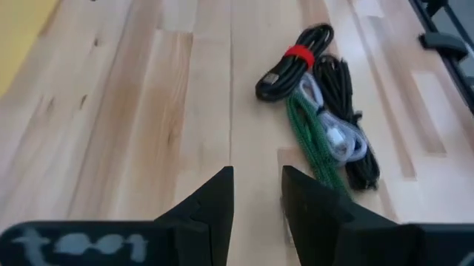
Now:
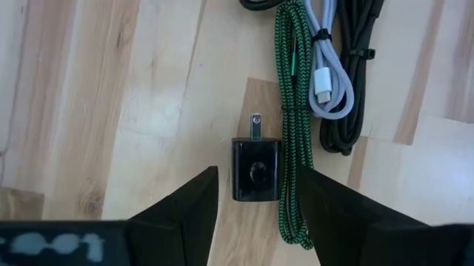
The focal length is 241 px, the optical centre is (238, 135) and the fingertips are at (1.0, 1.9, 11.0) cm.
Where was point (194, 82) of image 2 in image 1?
[235, 158]
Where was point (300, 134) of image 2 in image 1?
[333, 182]
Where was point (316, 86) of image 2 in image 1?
[332, 141]
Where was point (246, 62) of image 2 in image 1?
[272, 138]
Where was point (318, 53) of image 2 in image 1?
[324, 121]
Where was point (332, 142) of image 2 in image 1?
[360, 181]
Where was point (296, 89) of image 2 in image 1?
[318, 148]
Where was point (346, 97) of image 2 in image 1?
[359, 141]
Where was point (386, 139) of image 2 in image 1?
[397, 177]
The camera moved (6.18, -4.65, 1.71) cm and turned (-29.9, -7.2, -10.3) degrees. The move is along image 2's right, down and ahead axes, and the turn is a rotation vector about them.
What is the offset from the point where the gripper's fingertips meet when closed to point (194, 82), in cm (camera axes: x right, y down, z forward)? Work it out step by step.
In image 1: (235, 158)
Lens distortion: small
Without the rotation = (235, 158) rotated by (29.9, 7.2, 10.3) degrees = (275, 28)
Disparity in x = 275 - 194 = 81 px
Pixels from centre = 275 - 238 = 37 px
Depth = (focal length · move right - pixels from centre · move ahead) / disparity = (241 · 6.18 - 37 · 1.71) / 81 = (1489.38 - 63.27) / 81 = 1426.11 / 81 = 17.6 cm
Right of the camera = (x - centre x) · depth / focal length = (194 - 238) · 17.6 / 241 = -3.2 cm
Down from the camera = (y - centre y) · depth / focal length = (82 - 135) · 17.6 / 241 = -3.9 cm
From the fingertips = (right, down, depth) - fingertips = (-3.2, -3.9, 17.6) - (1.0, 1.9, 11.0) = (-4.2, -5.8, 6.6) cm
Between the fingers? no
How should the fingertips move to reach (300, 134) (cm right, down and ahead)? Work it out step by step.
In image 1: (333, 182)
Lens distortion: small
Without the rotation = (333, 182) rotated by (29.9, 7.2, 10.3) degrees = (374, 73)
Disparity in x = 374 - 300 = 74 px
Pixels from centre = 374 - 238 = 136 px
Depth = (focal length · move right - pixels from centre · move ahead) / disparity = (241 · 6.18 - 136 · 1.71) / 74 = (1489.38 - 232.56) / 74 = 1256.82 / 74 = 17.0 cm
Right of the camera = (x - centre x) · depth / focal length = (300 - 238) · 17.0 / 241 = 4.4 cm
Down from the camera = (y - centre y) · depth / focal length = (134 - 135) · 17.0 / 241 = -0.1 cm
From the fingertips = (right, down, depth) - fingertips = (4.4, -0.1, 17.0) - (1.0, 1.9, 11.0) = (3.4, -2.0, 6.0) cm
Between the fingers? no
